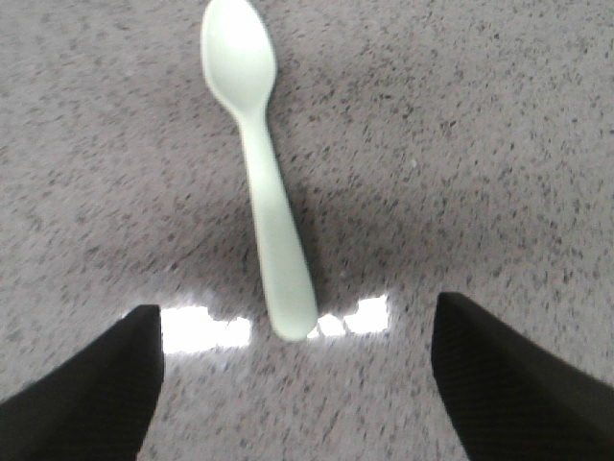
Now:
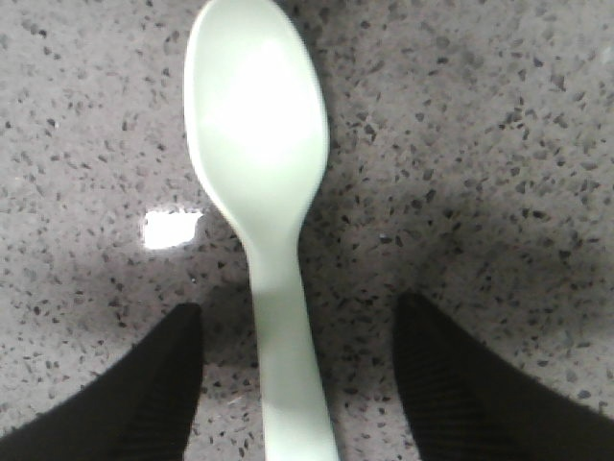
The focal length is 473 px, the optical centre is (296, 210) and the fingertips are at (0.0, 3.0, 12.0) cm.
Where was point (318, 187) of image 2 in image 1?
[274, 81]
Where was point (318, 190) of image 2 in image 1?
[274, 85]
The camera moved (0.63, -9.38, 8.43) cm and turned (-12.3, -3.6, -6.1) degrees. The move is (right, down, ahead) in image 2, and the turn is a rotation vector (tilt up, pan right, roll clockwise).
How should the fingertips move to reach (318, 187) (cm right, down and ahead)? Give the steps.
In image 1: (274, 81)
Lens distortion: small
With the camera's turn undone = (274, 81) rotated by (12.3, 3.6, 6.1) degrees = (324, -37)
Shift in y = -37 − 187 = -224 px
Pixels from centre = -37 − 210 = -247 px
Depth = (focal length × move down − pixels from centre × move ahead) ÷ shift = (473 × (-9.38) − (-247) × 8.43) ÷ (-224) = (-4436.74 − (-2082.21)) ÷ (-224) = -2354.53 ÷ (-224) = 10.5 cm
Right of the camera = (x − centre x) × depth ÷ focal length = (318 − 296) × 10.5 ÷ 473 = 0.5 cm
Down from the camera = (y − centre y) × depth ÷ focal length = (187 − 210) × 10.5 ÷ 473 = -0.5 cm
Offset = (right, down, depth) − fingertips = (0.5, -0.5, 10.5) − (0.0, 3.0, 12.0) = (0.5, -3.5, -1.5) cm
If I closed now, would that point be between the fingertips? no
